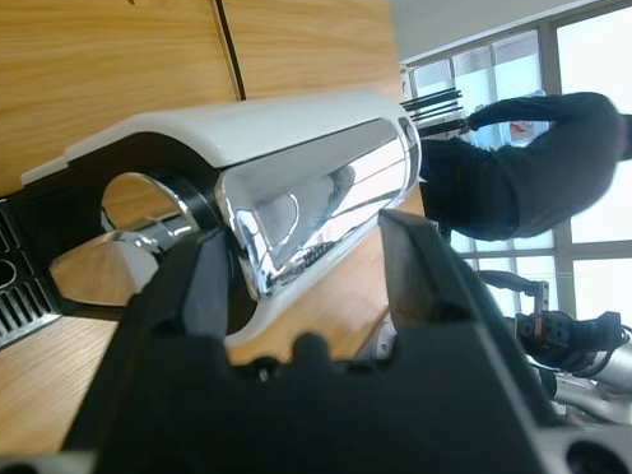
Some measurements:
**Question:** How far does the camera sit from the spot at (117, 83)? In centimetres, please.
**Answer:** Approx. 31.6 centimetres

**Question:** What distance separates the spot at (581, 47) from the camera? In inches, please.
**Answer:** Approx. 87.8 inches

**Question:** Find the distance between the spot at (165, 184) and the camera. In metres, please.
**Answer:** Approx. 0.134 metres

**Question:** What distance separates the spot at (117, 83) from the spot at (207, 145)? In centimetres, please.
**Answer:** Approx. 24.7 centimetres

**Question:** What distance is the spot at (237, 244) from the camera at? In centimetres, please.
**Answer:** Approx. 12.9 centimetres

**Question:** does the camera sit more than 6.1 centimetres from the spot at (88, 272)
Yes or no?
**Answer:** Yes

